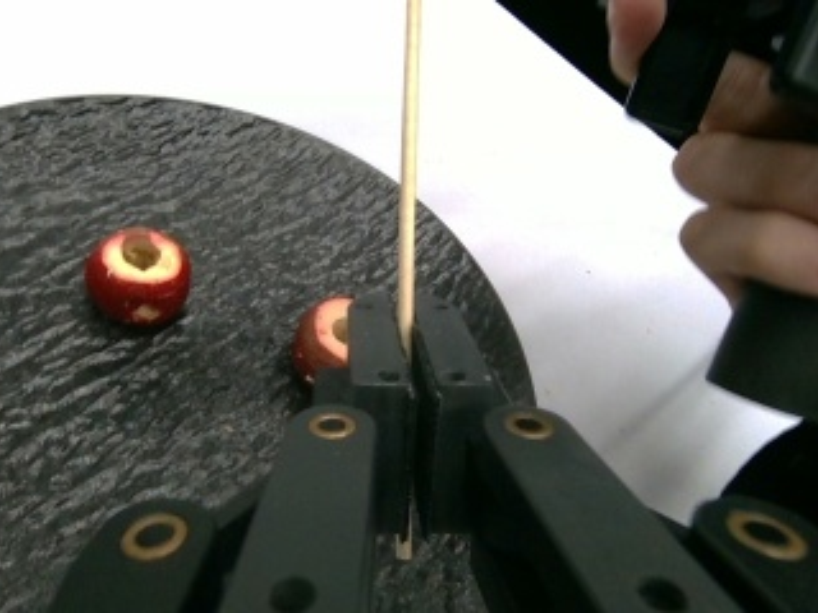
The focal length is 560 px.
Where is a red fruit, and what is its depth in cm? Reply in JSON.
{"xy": [139, 261], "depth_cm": 15.7}
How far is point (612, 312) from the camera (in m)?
0.26
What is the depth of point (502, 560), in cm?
6.8
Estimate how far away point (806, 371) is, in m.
0.12
